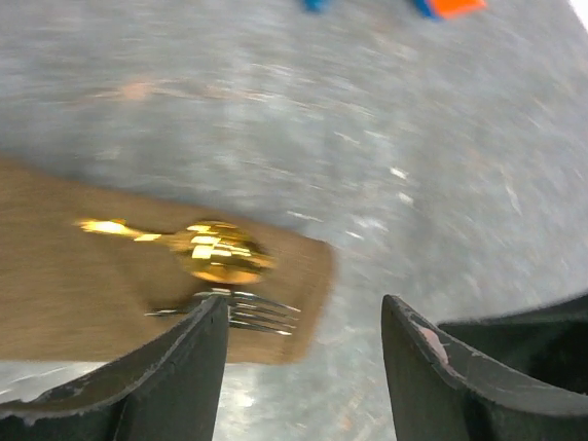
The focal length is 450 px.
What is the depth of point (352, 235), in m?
0.353
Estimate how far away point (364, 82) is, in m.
0.352
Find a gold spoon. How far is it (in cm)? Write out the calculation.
Location: (223, 257)
Edge pixels: (82, 229), (272, 261)
Apparent size = √((272 − 82)² + (261 − 229)²) = 193 px
Physical size ≈ 10.1 cm
Depth = focal length × physical size / apparent size = 450 × 10.1 / 193 = 23.5 cm
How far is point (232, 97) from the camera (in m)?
0.272
